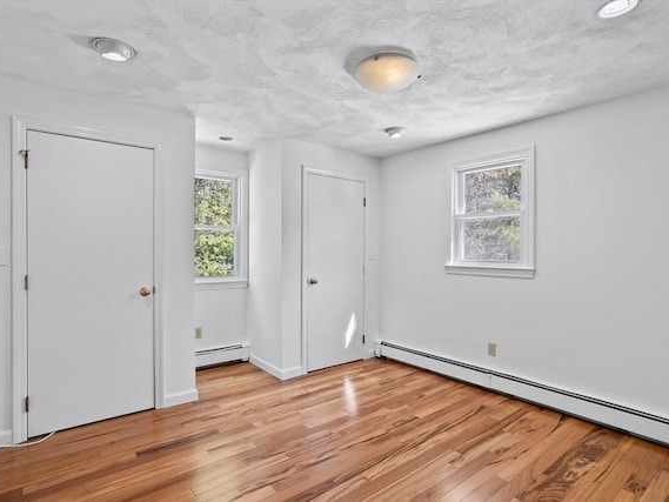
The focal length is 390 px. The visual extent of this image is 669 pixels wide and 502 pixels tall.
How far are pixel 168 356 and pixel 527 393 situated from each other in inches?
115

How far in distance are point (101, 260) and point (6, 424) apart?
1.16m

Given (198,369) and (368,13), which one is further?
(198,369)

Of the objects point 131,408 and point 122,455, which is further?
point 131,408

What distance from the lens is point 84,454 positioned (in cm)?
237

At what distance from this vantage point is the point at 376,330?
4643 millimetres

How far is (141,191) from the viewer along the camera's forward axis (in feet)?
9.60

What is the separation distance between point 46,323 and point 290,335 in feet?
6.57

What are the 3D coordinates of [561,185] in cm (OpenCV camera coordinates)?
(177, -51, 314)

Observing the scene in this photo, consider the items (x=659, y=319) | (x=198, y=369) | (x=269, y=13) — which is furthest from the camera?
(x=198, y=369)

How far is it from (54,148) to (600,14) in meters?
3.19

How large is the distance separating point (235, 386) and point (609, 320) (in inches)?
120

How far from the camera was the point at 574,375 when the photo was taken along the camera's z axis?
10.1 feet

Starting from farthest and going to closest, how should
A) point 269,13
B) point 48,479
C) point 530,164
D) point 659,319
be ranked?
1. point 530,164
2. point 659,319
3. point 48,479
4. point 269,13

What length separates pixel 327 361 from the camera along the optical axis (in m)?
4.16

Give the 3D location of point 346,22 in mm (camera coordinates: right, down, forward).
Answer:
(54, -1082, 1873)

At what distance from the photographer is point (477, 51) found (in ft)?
7.06

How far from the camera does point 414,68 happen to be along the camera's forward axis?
2.22 meters

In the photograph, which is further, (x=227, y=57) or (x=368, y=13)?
(x=227, y=57)

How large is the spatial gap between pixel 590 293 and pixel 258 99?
282cm

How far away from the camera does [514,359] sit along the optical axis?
11.2 ft

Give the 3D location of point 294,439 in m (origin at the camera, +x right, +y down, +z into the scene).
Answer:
(-0.27, 1.25, 2.61)

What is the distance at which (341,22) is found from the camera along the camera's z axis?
1871 mm
